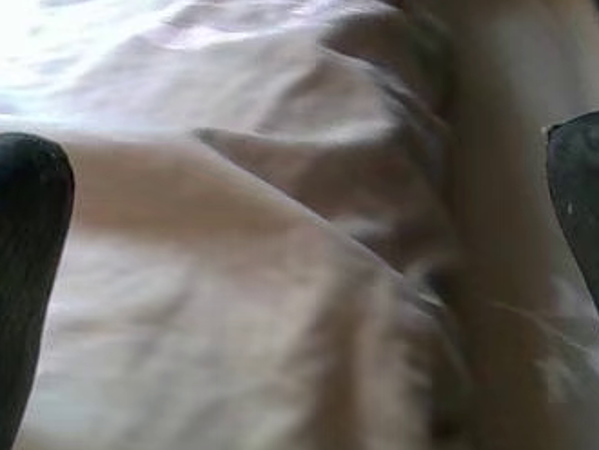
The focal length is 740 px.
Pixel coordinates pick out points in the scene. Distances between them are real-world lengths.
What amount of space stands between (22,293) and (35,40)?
0.319 meters

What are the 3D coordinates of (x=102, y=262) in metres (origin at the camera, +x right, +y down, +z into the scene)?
(-0.061, 0.011, 0.229)

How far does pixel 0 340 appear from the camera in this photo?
0.077 meters

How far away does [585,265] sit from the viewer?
94 millimetres

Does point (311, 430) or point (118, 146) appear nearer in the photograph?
point (311, 430)

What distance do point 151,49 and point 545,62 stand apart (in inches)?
11.96

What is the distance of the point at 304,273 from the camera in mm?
209

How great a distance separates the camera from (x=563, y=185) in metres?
0.098

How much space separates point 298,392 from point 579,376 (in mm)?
195

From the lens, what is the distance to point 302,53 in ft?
0.992

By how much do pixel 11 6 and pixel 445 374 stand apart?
32.8 cm

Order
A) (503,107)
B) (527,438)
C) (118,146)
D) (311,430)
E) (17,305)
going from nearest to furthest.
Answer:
(17,305) < (311,430) < (118,146) < (527,438) < (503,107)

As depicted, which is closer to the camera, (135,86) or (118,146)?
(118,146)

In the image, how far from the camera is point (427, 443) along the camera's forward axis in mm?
187

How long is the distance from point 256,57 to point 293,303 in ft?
0.466

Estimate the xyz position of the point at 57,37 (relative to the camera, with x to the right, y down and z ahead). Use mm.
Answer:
(-123, -95, 367)

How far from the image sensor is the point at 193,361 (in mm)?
192

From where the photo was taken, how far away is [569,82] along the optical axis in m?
0.495

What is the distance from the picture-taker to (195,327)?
201 millimetres

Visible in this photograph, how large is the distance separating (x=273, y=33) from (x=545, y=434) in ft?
0.683

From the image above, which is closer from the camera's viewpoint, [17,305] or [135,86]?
[17,305]

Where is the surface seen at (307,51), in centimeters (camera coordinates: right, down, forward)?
(0.3, -7.3, 30.1)

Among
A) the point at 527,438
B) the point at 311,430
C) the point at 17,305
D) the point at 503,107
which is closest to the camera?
the point at 17,305
